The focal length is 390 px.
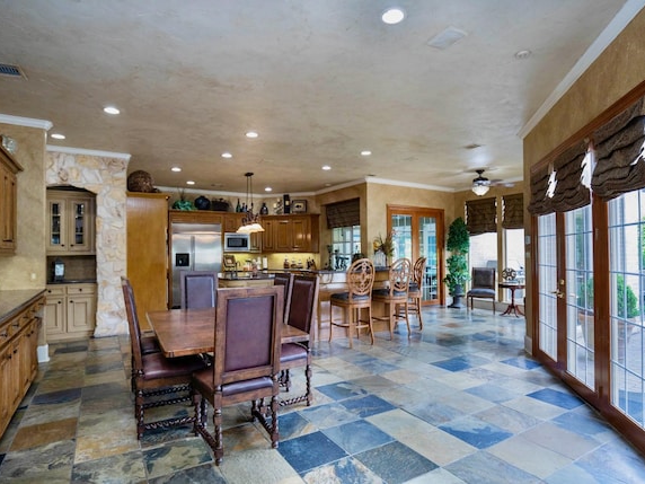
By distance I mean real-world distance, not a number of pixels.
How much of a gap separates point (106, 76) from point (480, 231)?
7690mm

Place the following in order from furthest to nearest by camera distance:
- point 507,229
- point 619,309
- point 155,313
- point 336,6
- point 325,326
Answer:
1. point 507,229
2. point 325,326
3. point 155,313
4. point 619,309
5. point 336,6

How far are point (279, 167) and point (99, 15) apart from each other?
172 inches

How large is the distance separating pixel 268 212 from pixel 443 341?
5686 millimetres

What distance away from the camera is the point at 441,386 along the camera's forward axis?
366cm

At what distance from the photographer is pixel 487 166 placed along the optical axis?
6.87m

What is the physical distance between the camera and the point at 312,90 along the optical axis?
11.7 feet

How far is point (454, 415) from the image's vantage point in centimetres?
302

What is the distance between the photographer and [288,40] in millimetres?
2719

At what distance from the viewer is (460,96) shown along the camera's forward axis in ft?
12.4

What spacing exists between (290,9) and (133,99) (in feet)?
6.95

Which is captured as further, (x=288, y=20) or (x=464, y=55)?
(x=464, y=55)

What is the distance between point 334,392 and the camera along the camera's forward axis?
354cm

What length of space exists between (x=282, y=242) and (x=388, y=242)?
2.76m

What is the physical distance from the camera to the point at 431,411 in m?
3.10

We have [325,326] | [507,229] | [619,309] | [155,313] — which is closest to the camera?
[619,309]

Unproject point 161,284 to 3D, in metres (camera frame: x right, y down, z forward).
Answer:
(-2.55, 0.68, 6.15)

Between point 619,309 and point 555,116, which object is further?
point 555,116

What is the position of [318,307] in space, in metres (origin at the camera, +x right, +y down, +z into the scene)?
(-0.06, 0.95, 5.62)

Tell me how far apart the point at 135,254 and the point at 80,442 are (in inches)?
148

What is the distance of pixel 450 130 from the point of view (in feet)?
15.8

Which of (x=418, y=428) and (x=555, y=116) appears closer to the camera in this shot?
(x=418, y=428)

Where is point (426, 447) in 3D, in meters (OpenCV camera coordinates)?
(0.68, 1.34, 2.54)
